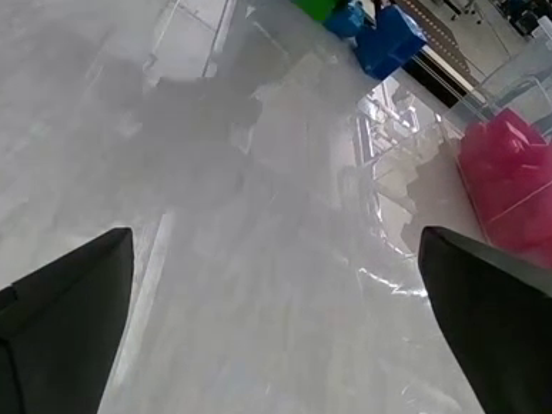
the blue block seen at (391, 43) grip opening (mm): 69
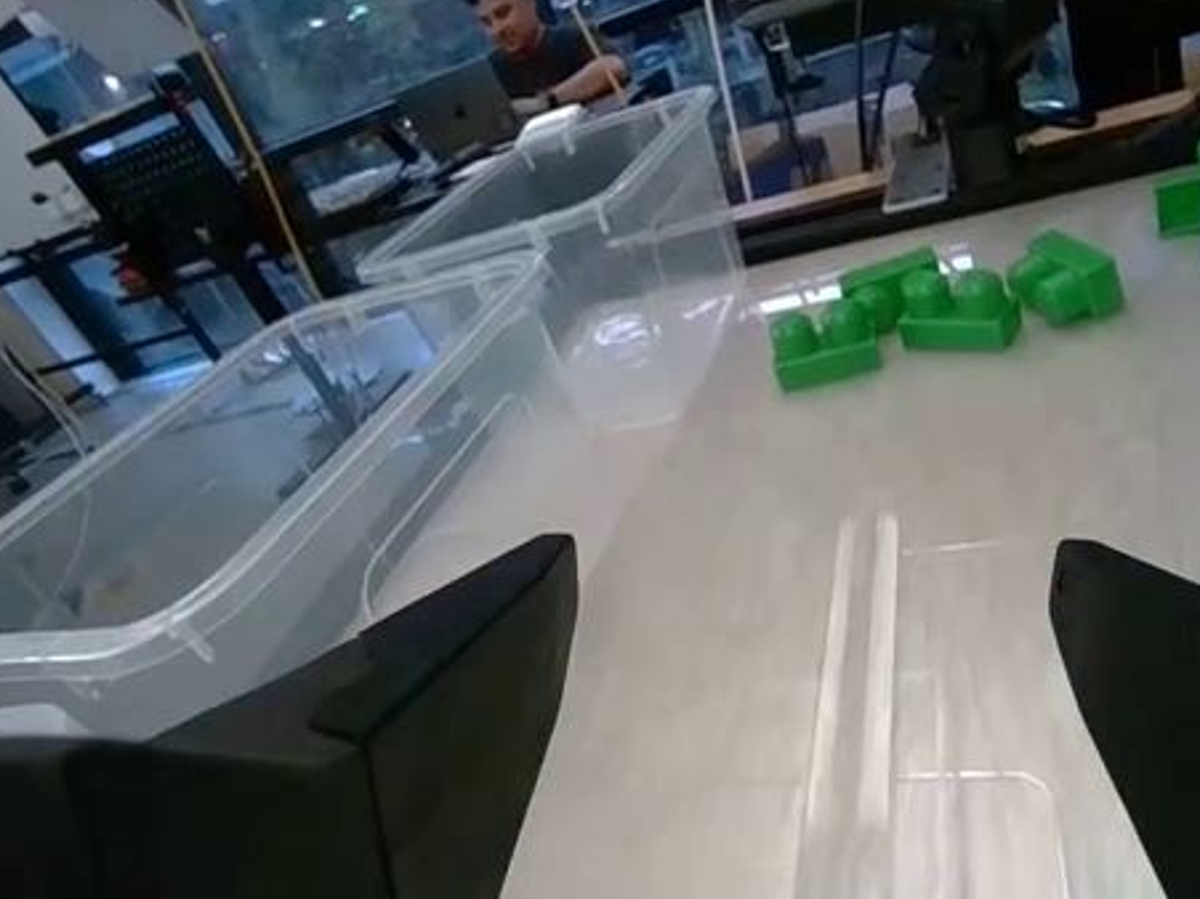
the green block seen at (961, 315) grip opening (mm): 44
